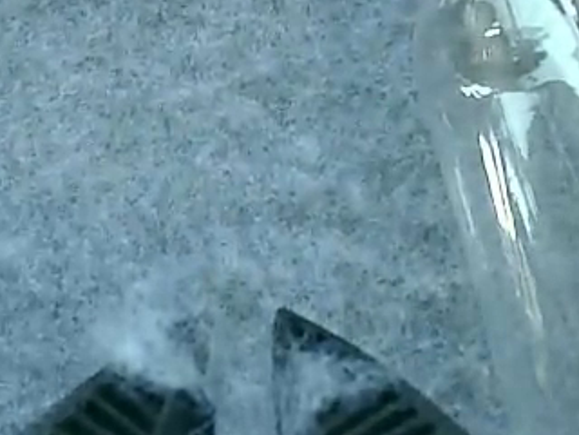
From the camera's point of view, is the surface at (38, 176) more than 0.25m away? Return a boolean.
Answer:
false
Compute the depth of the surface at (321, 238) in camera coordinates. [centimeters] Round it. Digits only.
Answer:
17
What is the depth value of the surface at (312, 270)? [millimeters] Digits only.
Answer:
167
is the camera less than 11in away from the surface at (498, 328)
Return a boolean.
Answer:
true
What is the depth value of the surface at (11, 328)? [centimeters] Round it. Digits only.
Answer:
17
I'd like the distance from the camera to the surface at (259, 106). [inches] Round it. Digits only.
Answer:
7
